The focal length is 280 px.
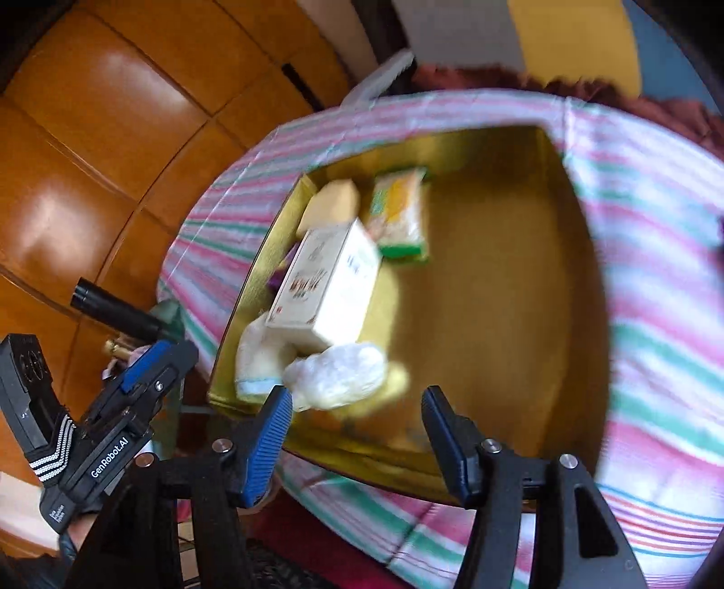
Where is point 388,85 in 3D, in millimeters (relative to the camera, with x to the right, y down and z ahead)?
(95, -662, 592)

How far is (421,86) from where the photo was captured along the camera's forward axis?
1.242 ft

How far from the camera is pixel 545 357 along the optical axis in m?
0.15

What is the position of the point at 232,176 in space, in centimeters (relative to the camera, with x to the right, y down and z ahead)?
(-33.5, -38.1, 63.5)

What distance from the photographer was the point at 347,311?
0.680ft

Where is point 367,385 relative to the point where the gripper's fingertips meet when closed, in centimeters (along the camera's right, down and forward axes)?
(0.6, 0.8, 4.9)

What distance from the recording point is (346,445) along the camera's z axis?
18.6cm

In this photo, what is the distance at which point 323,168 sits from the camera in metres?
0.29

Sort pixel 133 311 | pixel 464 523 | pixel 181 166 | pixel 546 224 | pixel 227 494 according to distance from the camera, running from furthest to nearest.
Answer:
pixel 181 166
pixel 133 311
pixel 546 224
pixel 464 523
pixel 227 494

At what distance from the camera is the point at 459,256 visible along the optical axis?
21.1 cm

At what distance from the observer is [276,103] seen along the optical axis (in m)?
0.83

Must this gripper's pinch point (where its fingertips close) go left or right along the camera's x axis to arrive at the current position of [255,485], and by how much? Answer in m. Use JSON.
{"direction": "left", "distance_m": 0.030}

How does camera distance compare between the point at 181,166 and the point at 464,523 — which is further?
the point at 181,166

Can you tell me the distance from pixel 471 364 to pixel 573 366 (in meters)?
0.07

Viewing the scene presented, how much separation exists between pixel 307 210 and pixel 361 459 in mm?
249

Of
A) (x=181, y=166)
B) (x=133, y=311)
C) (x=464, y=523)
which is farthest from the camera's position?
(x=181, y=166)

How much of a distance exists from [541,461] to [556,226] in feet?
0.62

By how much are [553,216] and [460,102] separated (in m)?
0.27

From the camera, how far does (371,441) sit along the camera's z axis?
7.26 inches

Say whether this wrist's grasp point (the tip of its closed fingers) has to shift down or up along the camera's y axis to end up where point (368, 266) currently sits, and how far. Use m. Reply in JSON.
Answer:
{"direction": "up", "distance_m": 0.078}

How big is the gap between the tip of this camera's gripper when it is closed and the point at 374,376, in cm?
4.9

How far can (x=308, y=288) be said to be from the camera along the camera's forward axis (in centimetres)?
19.7

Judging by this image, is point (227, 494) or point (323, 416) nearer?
point (227, 494)

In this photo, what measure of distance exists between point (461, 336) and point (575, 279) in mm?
93

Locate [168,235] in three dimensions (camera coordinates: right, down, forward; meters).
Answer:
(-0.594, -0.257, 0.710)

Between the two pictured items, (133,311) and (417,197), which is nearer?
(417,197)

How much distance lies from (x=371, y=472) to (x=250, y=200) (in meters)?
0.52
